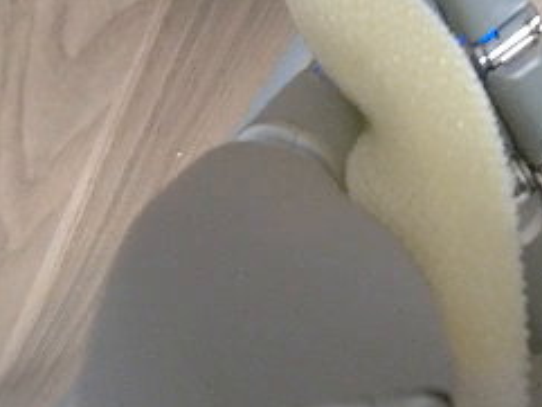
sensor-to-spot at pixel <66, 174> distance - 10.0 inches.
the spot at pixel <66, 174> to the spot at pixel <115, 219> straight line - 2.3 inches.
distance camera to the spot at pixel <5, 266> - 11.7 inches.
the spot at pixel <5, 266> to the spot at pixel <100, 234> dist - 1.9 inches.
viewer distance to the spot at pixel <16, 104> - 8.1 inches.
the spot at pixel <73, 241> camera range - 12.1 inches.
